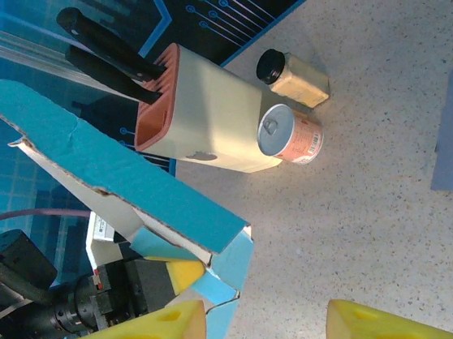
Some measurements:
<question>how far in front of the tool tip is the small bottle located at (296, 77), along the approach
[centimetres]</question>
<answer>37.3 cm</answer>
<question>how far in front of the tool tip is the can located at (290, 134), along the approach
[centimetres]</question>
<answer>34.7 cm</answer>
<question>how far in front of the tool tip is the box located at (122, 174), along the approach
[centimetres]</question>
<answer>4.3 cm</answer>
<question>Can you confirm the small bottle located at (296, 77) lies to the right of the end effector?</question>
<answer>Yes</answer>
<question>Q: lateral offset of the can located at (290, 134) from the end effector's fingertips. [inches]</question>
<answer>1.4 in right</answer>
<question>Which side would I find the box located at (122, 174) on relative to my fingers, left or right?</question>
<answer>Left</answer>
